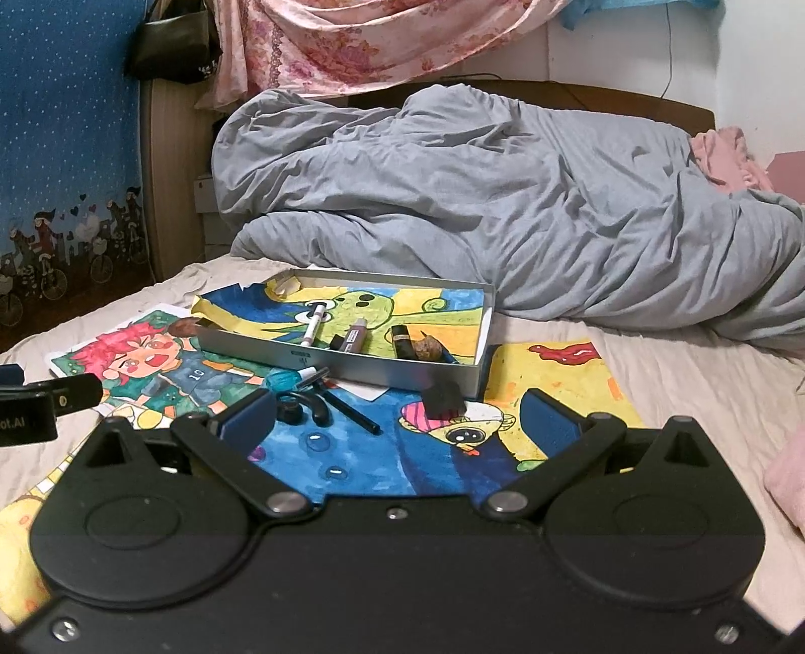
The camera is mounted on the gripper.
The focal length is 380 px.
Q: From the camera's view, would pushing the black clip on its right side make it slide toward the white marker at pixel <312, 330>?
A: yes
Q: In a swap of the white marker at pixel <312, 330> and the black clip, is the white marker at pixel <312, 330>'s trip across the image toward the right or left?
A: right
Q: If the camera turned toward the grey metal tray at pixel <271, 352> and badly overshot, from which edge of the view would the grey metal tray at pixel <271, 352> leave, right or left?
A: right
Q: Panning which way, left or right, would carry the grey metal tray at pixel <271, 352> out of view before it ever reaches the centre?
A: right
